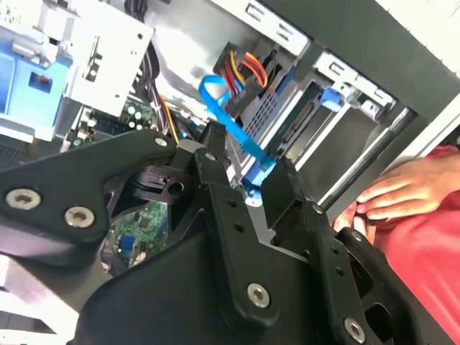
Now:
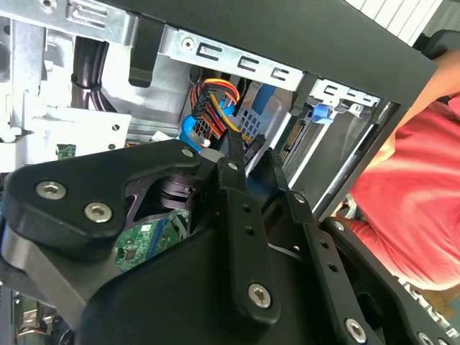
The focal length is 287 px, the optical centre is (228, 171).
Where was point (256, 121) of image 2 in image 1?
[274, 101]
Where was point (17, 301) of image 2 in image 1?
hidden
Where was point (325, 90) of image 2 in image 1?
[330, 67]
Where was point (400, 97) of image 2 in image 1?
[418, 103]
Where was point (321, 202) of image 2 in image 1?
[323, 202]
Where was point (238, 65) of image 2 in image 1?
[246, 11]
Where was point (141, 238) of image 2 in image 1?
[157, 210]
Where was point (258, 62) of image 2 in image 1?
[264, 14]
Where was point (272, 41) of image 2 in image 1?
out of view
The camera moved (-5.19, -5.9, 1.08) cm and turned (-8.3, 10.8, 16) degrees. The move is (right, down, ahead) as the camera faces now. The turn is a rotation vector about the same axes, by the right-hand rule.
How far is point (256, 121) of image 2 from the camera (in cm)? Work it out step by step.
Same point in image 1: (274, 101)
Lens distortion: small
With the camera's turn undone = (274, 101) rotated by (8.3, -10.8, -16) degrees = (193, 53)
Parallax in y = 53 - 121 = -68 px
Pixels from centre = 53 - 171 = -118 px
Depth = (focal length * move down - pixels from centre * move ahead) / parallax = (287 * (-5.9) - (-118) * 1.08) / (-68) = (-1693.3 - (-127.44)) / (-68) = -1565.86 / (-68) = 23.0 cm
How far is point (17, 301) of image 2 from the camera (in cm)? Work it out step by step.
Same point in image 1: hidden, so can't triangulate
Depth by eye ~ 35.7 cm
